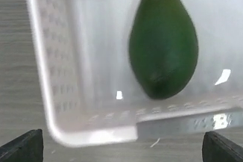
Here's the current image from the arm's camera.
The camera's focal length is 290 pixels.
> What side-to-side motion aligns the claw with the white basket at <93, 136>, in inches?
0.8 in to the left to line up with the white basket at <93, 136>.
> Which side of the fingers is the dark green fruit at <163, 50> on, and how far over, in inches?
Around 1.3 in to the right.
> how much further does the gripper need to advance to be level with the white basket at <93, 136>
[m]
The white basket at <93, 136> is 0.037 m ahead.
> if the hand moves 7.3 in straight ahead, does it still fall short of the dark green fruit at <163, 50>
No
